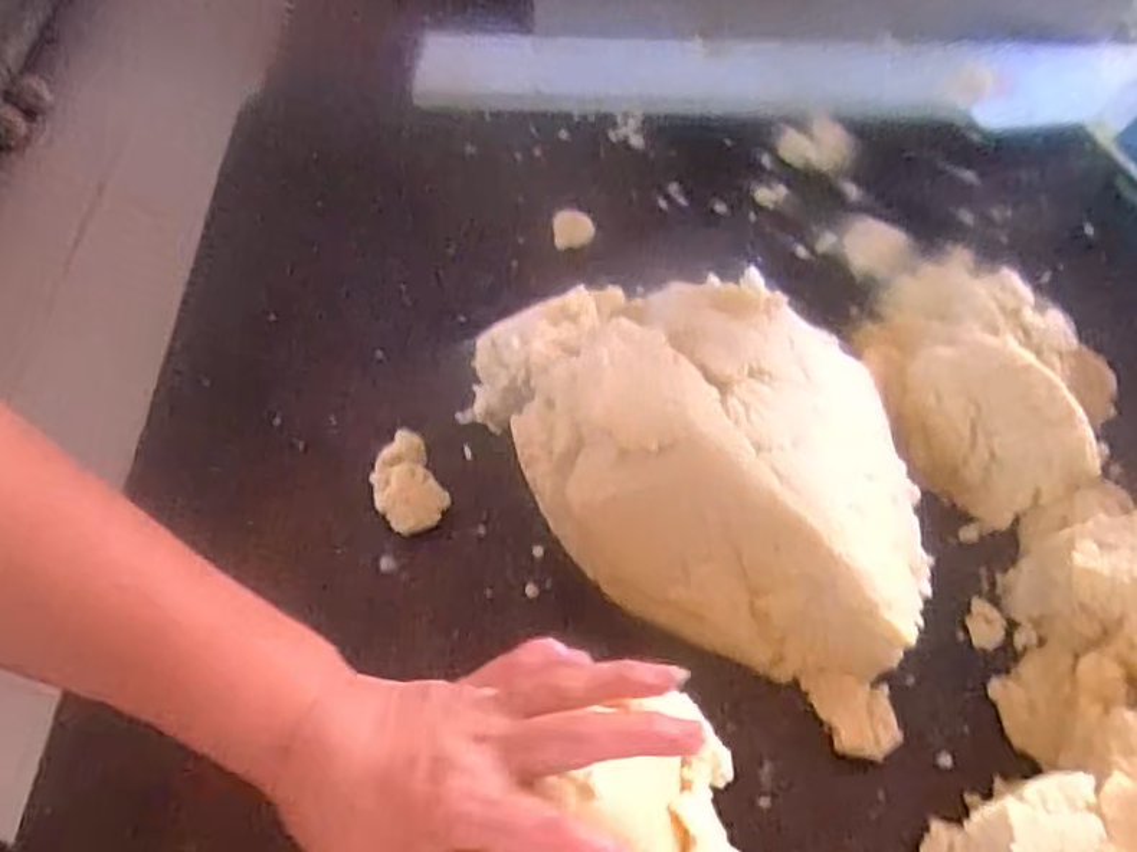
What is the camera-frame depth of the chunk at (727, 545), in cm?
52.7
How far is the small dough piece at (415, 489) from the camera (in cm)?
57.5
